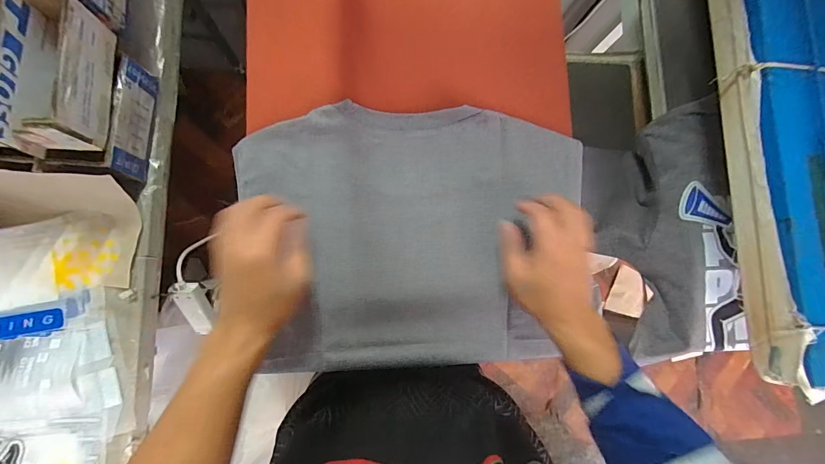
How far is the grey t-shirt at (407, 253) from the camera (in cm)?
41.3
